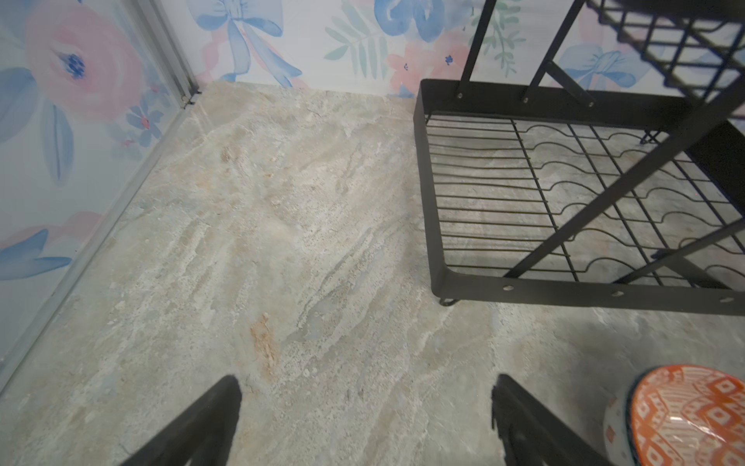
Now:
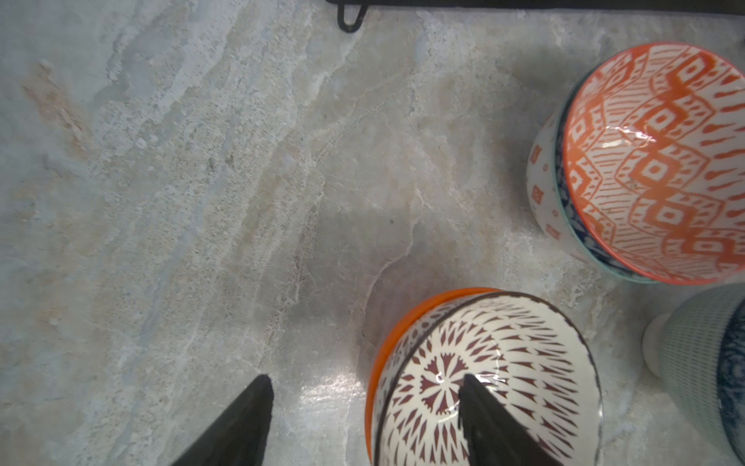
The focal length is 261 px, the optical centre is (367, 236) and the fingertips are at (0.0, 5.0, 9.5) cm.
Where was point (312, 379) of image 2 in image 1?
out of view
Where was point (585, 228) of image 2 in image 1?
out of view
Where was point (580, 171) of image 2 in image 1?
[657, 448]
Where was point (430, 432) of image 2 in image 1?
out of view
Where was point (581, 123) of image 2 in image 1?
[644, 405]
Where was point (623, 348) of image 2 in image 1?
out of view
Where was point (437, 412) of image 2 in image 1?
out of view
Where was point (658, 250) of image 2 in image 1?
out of view
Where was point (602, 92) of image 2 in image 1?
[655, 386]
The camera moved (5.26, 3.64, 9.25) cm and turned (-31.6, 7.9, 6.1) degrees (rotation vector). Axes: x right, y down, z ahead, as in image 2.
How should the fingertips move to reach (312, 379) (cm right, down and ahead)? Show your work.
In image 1: out of view, so can't triangulate
Estimated depth: about 16.6 cm
Right of the camera: about -3.5 cm
Down from the camera: about 8.5 cm
From the fingertips = (right, down, depth) - fingertips = (-3.5, 8.5, 16.6) - (0.0, 5.0, 9.5) = (-3.5, 3.5, 7.1) cm
Between the fingers? no
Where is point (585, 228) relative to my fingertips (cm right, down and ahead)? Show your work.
In image 1: out of view, so can't triangulate
Estimated depth: about 12.6 cm
Right of the camera = (x - centre x) * depth / focal length = (585 - 367) * 12.6 / 261 = 10.5 cm
Down from the camera = (y - centre y) * depth / focal length = (228 - 236) * 12.6 / 261 = -0.4 cm
From the fingertips = (right, down, depth) - fingertips = (10.5, -0.4, 12.6) - (0.0, 5.0, 9.5) = (10.5, -5.4, 3.1) cm
Between the fingers? no
